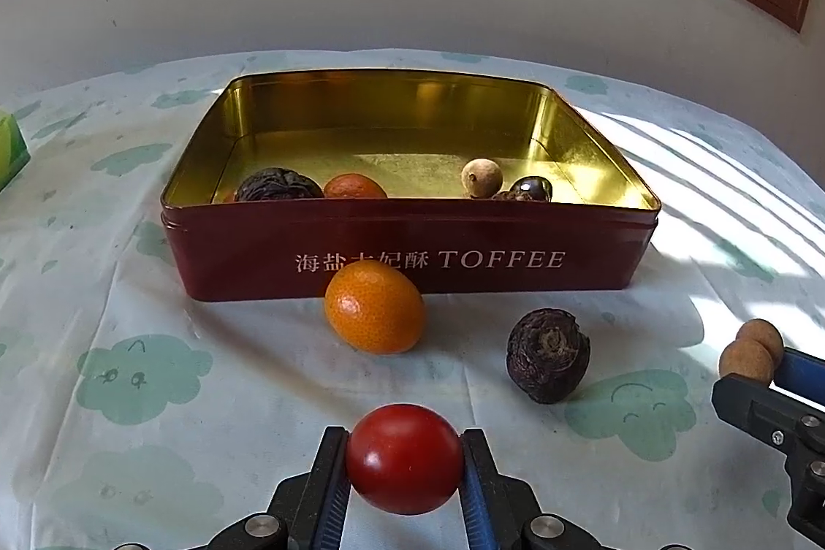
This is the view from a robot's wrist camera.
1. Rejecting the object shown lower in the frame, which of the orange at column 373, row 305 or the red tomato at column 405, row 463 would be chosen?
the orange
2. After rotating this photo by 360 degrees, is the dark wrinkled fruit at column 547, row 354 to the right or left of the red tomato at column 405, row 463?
right
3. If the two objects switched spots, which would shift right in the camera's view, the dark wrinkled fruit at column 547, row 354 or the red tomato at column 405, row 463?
the red tomato
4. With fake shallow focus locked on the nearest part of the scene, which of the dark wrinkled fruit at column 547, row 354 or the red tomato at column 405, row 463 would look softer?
the dark wrinkled fruit
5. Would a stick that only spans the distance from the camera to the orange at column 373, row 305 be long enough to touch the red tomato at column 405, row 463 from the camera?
yes
